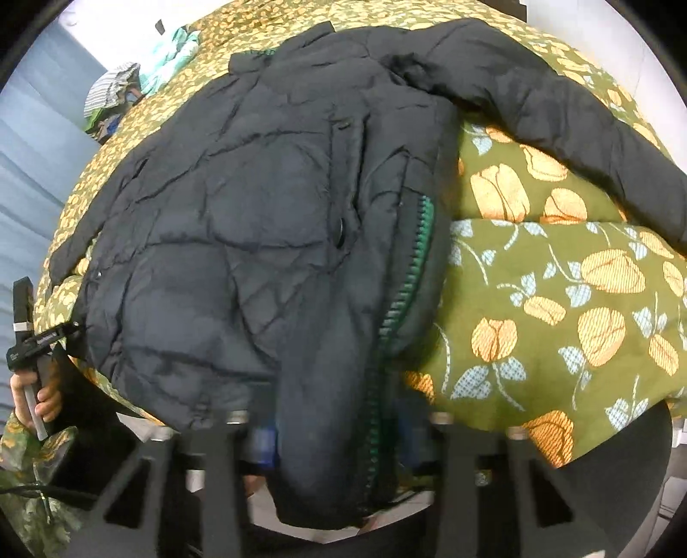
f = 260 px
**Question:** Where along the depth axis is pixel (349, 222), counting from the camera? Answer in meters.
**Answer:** Roughly 0.132 meters.

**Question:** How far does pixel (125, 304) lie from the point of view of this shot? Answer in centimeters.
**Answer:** The depth is 16.8 centimeters.

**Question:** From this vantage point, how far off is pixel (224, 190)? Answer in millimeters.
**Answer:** I'd estimate 172 millimeters.

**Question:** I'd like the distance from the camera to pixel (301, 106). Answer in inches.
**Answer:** Somewhere near 7.7 inches.

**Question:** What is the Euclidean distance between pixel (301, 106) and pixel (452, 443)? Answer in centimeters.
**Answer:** Approximately 26.4 centimeters.

